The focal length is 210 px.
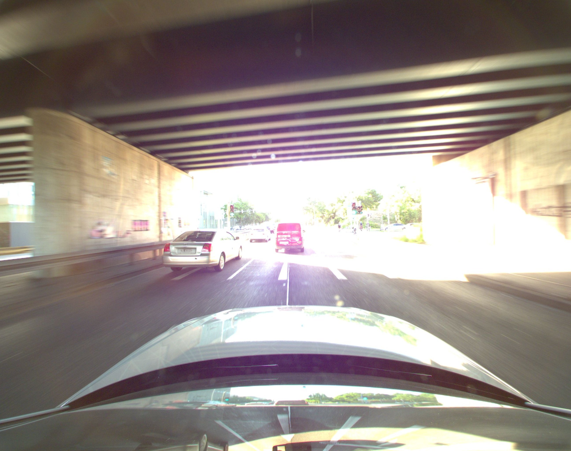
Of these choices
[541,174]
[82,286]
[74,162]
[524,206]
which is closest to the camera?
[82,286]

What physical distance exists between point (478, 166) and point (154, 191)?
14893mm

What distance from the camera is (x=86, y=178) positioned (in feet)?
22.1

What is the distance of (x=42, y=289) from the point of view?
192 inches

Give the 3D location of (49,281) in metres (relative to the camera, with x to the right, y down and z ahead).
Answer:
(-5.87, 1.40, 5.23)

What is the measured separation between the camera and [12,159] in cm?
1091

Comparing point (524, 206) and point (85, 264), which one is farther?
point (524, 206)

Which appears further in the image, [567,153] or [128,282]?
[567,153]

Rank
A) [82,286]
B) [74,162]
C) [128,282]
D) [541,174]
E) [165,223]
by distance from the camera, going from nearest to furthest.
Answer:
1. [82,286]
2. [128,282]
3. [74,162]
4. [541,174]
5. [165,223]

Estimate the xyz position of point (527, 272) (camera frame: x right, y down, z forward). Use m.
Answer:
(6.22, 1.25, 5.59)

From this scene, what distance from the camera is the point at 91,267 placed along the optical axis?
269 inches

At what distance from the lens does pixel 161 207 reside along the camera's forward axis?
10.6 meters

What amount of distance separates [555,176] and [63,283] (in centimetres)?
1445

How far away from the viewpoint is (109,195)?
7563mm

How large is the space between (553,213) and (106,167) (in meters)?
15.0

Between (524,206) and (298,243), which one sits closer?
(524,206)

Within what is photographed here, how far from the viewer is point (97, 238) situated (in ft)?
23.2

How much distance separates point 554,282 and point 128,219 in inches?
507

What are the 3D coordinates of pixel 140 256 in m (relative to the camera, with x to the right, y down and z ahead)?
(-6.31, 1.36, 9.04)

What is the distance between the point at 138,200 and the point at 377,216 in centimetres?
6148

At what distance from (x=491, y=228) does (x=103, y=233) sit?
48.6 feet

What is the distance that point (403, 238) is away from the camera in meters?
16.0

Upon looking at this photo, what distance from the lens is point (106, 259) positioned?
24.1 ft
